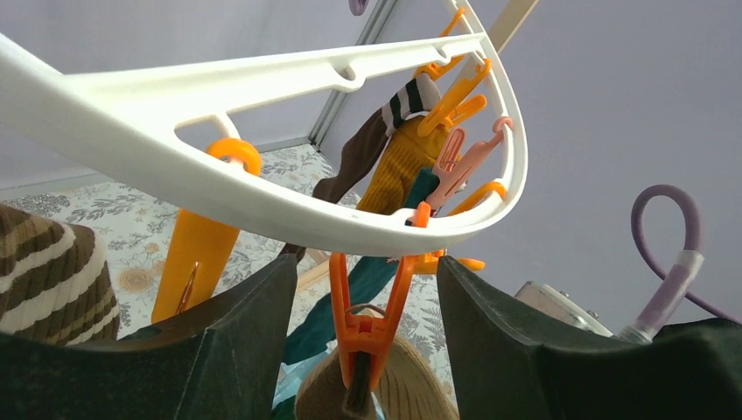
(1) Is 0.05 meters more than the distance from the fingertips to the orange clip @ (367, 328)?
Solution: Yes.
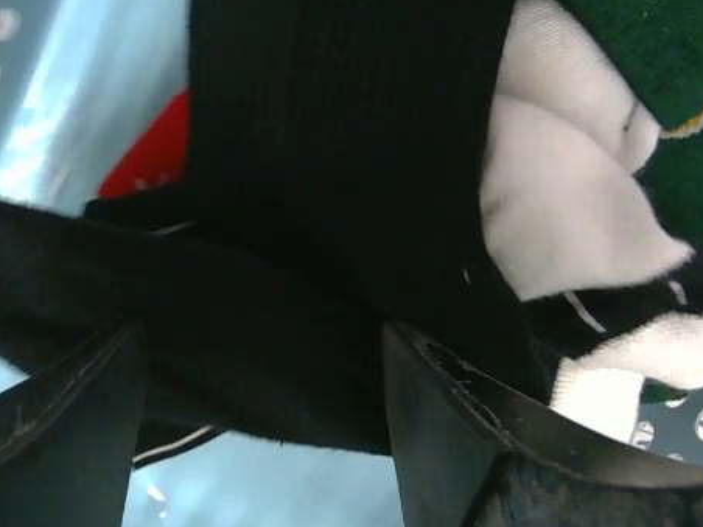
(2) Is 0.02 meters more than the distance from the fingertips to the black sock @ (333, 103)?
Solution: No.
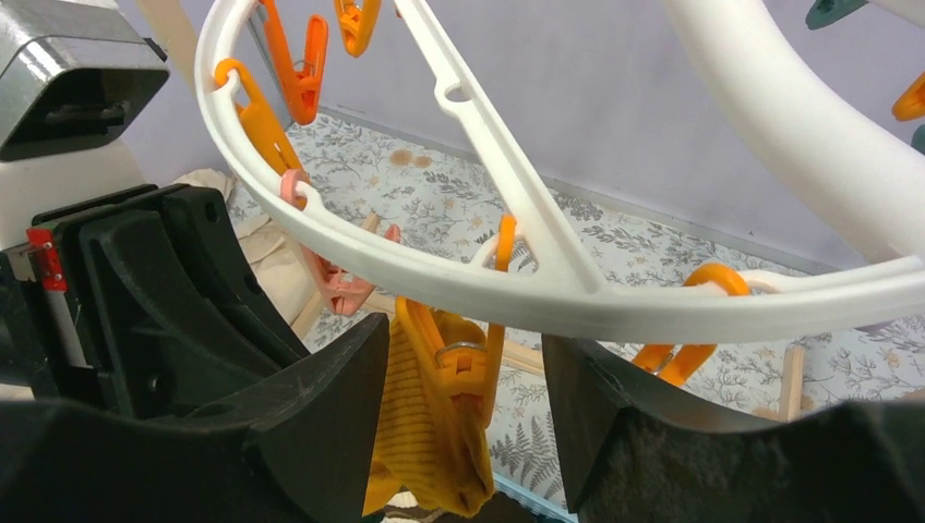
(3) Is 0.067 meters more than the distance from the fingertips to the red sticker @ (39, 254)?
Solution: No.
